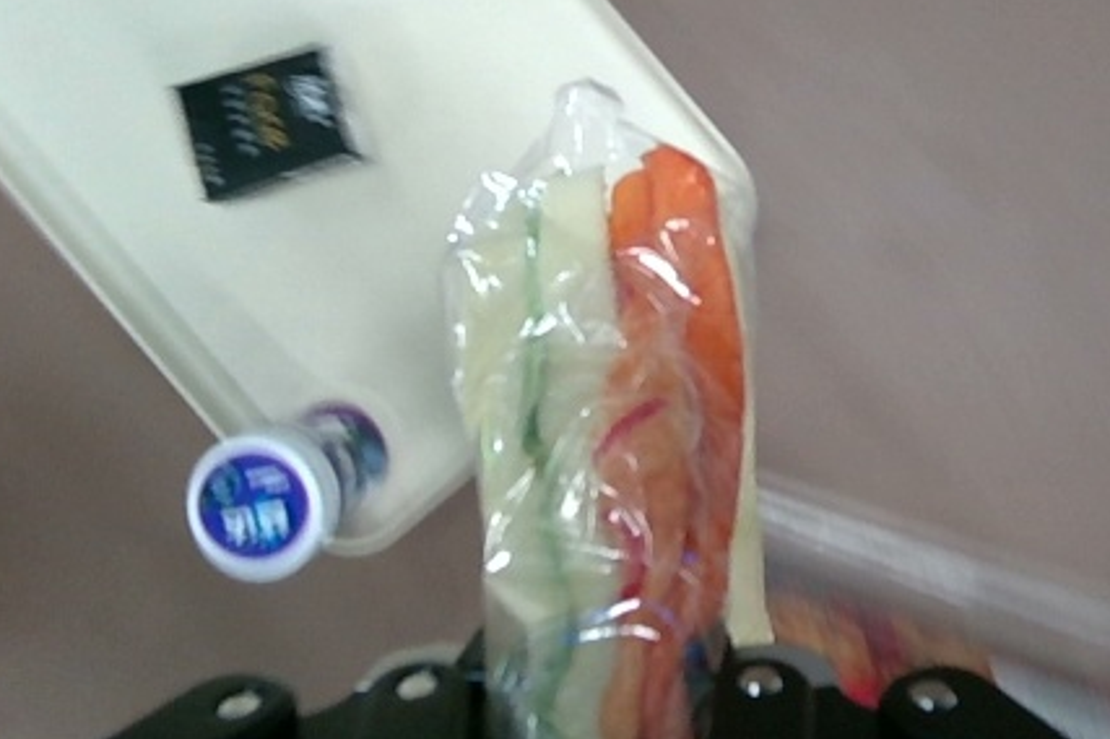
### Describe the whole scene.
A clear plastic package with pale green and orange pieces inside is between the black fingers of a gripper. Behind it is a cream-white tray with a flat black packet on it and a white container with a blue-purple top at its corner. The surface below is plain greyish brown, and something blurry with orange and red colours is at the lower right.

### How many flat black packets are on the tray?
There is one flat black packet on the tray.

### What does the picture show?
A black gripper is around a clear plastic package of pale green and orange food, with a cream-white tray behind it.

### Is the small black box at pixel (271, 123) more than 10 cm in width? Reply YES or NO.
NO

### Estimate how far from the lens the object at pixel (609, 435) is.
13.7 cm

